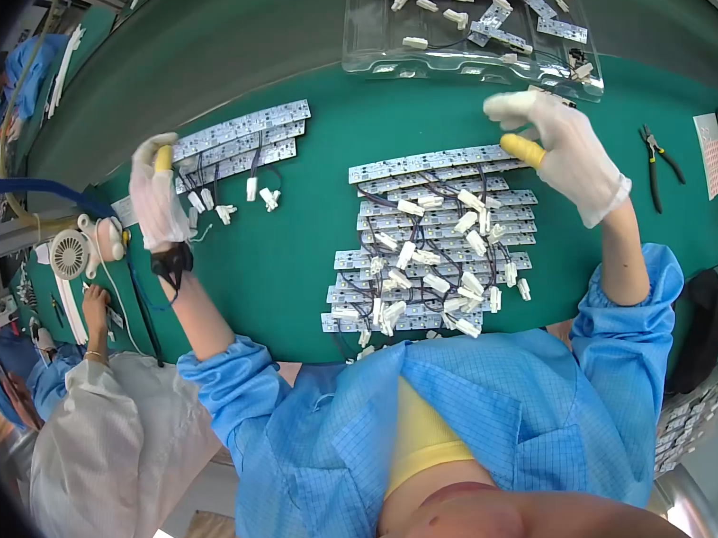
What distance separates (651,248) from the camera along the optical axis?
243mm

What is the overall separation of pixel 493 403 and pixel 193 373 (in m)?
0.34

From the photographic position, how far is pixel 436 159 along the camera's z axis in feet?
0.91

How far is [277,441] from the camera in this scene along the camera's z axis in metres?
0.25

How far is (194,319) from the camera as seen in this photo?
1.013ft

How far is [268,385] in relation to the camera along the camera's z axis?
0.32 m

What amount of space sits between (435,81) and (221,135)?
24.7 cm

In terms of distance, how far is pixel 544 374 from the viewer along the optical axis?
0.696 ft

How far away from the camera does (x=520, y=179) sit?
27.4cm

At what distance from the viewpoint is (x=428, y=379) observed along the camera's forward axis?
22.5 cm

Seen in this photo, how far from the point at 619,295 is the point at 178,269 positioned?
48.4 cm

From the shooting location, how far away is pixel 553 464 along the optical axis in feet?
0.42

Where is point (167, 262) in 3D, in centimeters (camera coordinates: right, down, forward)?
(-19.9, -0.4, 25.3)

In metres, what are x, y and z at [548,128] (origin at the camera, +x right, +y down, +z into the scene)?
(0.145, -0.110, 0.171)

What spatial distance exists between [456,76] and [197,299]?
393 millimetres

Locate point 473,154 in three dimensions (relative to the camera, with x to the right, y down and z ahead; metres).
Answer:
(0.117, -0.120, 0.270)
